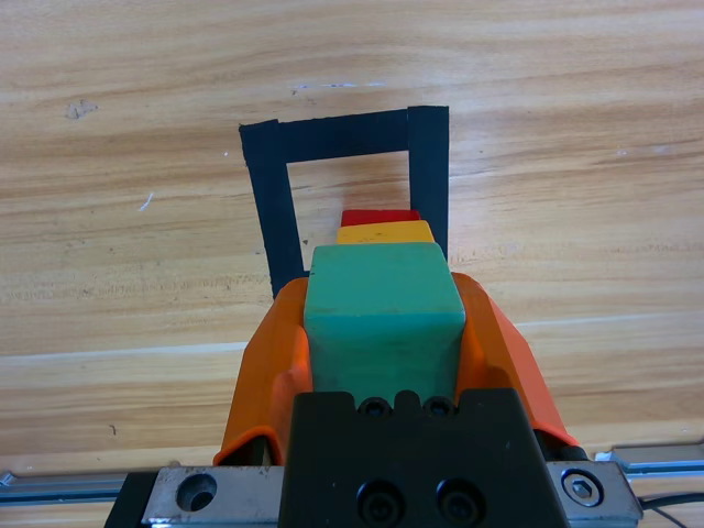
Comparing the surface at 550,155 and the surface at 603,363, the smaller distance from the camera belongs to the surface at 550,155.
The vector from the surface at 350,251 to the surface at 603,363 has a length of nine inches.
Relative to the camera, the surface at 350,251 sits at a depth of five inches.
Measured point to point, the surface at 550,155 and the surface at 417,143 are three inches apart.
